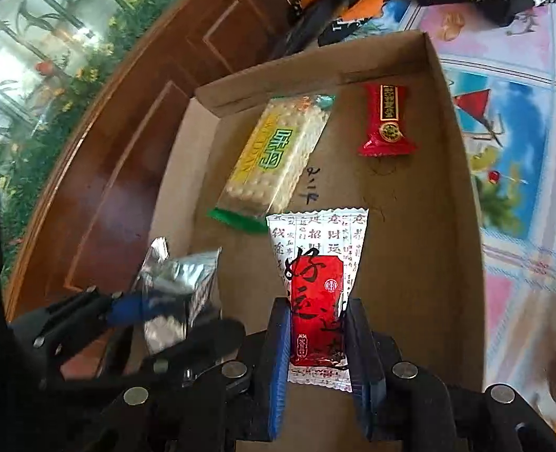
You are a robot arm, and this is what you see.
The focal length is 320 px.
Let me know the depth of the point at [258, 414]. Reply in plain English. The point at [258, 414] appears at a camera distance of 69 millimetres.
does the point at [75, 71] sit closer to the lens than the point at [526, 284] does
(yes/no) No.
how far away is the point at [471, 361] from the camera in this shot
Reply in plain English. Seen from the camera, the point at [471, 361] lies at a depth of 112 millimetres.
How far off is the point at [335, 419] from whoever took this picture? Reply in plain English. The point at [335, 419] is at a depth of 150 millimetres.
